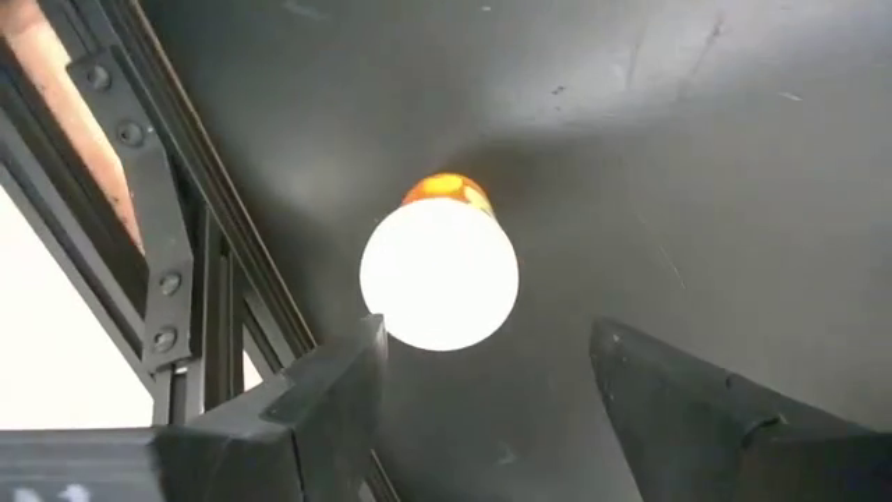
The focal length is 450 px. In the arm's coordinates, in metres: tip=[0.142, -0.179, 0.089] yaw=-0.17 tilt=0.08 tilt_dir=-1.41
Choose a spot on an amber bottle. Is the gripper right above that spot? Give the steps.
Amber bottle: pixel (439, 272)
Spot straight below the gripper: (482, 285)
Offset right in the picture: about -0.013 m
Offset up in the picture: about 0.004 m
Picture right, in the arm's axes = (cos(yaw), sin(yaw)) = (cos(-0.17), sin(-0.17)) = (0.986, -0.169)
Picture up, in the arm's axes = (-sin(yaw), cos(yaw)) = (0.169, 0.986)
Move = offset right * picture right + offset up * picture up = -0.013 * (0.986, -0.169) + 0.004 * (0.169, 0.986) = (-0.012, 0.006) m
Target = tip + move = (0.142, -0.179) + (-0.012, 0.006) = (0.130, -0.173) m
Length of the move = sqrt((-0.012)^2 + 0.006^2) = 0.013 m
Lined up (within 0.02 m)? 0.013 < 0.02, so yes
